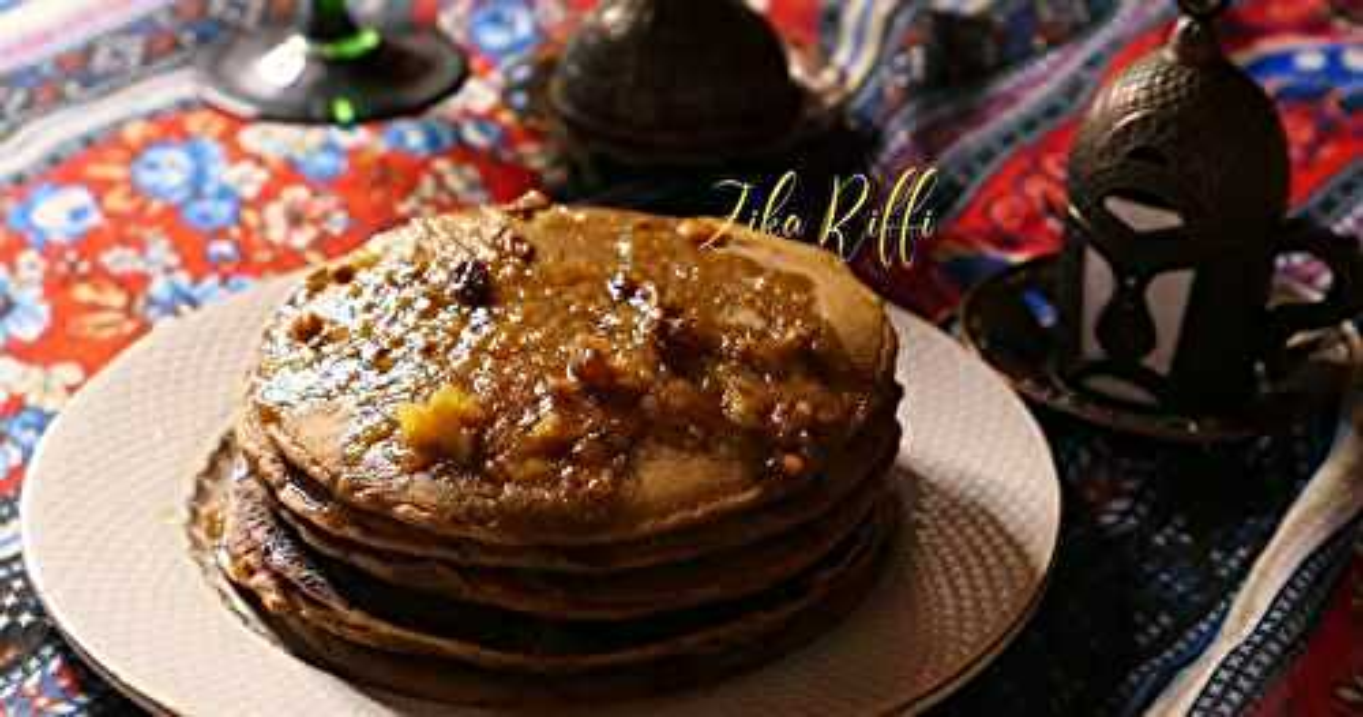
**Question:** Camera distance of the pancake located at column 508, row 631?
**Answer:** Close to 548mm.

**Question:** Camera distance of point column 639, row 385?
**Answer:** Close to 557mm.

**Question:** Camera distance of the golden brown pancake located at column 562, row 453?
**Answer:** Close to 544mm.

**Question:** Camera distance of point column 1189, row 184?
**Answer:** Close to 632mm.

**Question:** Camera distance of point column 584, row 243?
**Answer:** Close to 606mm.

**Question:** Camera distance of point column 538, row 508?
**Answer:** Close to 535mm.

